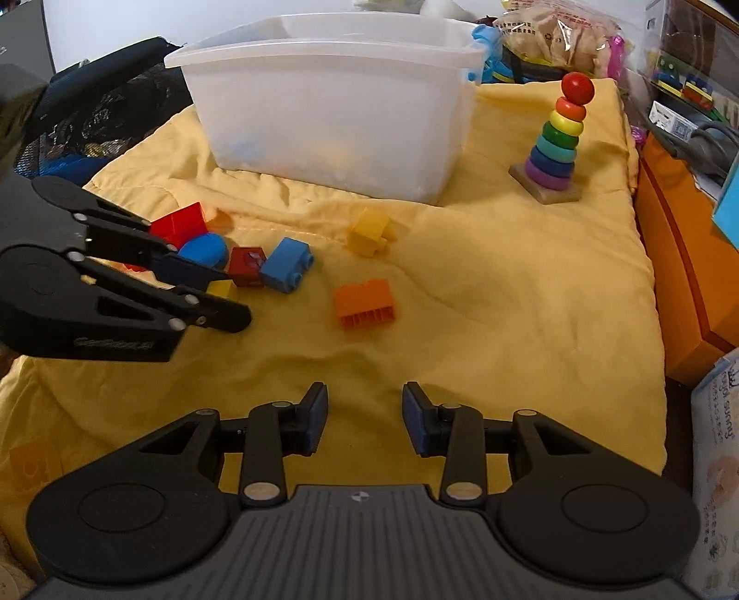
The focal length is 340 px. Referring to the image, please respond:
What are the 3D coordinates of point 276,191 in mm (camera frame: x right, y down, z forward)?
(-77, -100, 268)

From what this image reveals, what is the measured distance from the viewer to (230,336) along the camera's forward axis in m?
0.182

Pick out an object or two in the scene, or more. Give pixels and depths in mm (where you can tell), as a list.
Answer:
- orange box (684, 259)
- dark bag (93, 93)
- rainbow ring stacker (554, 143)
- larger yellow brick (370, 231): 217 mm
- white packet (716, 462)
- translucent white bin (333, 116): 216 mm

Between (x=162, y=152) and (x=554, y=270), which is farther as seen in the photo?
(x=162, y=152)

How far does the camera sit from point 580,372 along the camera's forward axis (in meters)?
0.169

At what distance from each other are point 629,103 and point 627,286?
1.426 ft

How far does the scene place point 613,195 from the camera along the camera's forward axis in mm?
270

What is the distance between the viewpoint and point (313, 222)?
0.227 meters

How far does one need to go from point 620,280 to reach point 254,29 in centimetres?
42.9

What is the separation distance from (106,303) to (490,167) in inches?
13.15

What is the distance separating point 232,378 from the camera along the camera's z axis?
16.7 centimetres

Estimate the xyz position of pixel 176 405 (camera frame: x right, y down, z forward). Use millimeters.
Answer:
(-101, 49, 156)

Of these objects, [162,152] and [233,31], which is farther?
[162,152]

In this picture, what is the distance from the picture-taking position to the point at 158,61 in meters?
0.471

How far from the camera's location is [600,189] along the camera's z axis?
0.920 ft

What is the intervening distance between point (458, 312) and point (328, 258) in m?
0.088

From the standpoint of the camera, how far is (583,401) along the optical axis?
15.8cm

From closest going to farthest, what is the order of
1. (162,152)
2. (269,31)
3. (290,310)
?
(290,310) → (269,31) → (162,152)
